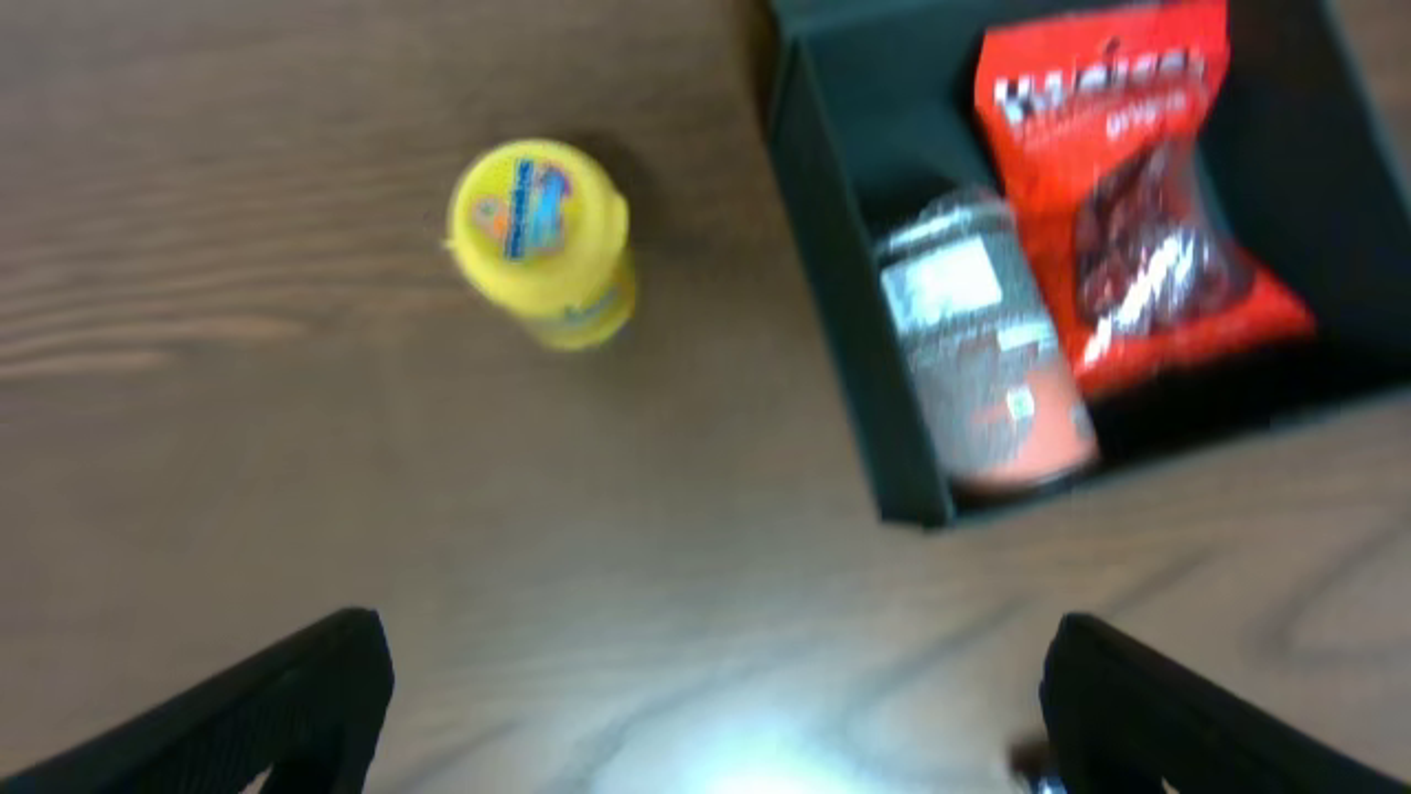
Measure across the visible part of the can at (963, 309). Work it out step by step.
True size ≈ 10.5 cm
Endpoints: (926, 210), (1031, 487)
Size in pixels = sqrt((1031 - 926)^2 + (487 - 210)^2) = 296 px
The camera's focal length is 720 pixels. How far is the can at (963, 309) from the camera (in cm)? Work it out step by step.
Distance from the camera = focal length * true size / size in pixels = 720 * 10.5 / 296 = 25.5 cm
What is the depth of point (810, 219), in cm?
29.6
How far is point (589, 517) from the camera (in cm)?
30.8
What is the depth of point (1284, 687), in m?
0.306
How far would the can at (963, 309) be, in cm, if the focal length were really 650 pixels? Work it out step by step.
Distance from the camera = focal length * true size / size in pixels = 650 * 10.5 / 296 = 23.1 cm
